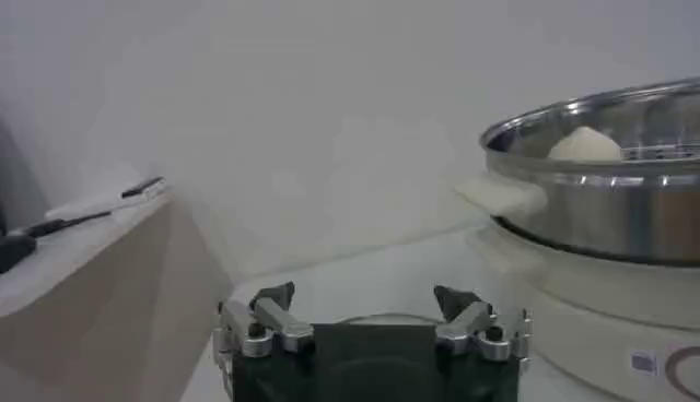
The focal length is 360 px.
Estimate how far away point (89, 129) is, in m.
0.62
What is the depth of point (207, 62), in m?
0.59
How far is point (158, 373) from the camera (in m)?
0.78
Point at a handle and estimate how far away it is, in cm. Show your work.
Location: (501, 196)
Edge pixels: (458, 184), (543, 208)
Size in the image = sqrt((543 - 458)^2 + (208 - 184)^2) = 88 px
Real size: about 8.1 cm
Depth = focal length * real size / size in the image = 360 * 8.1 / 88 = 33.1 cm
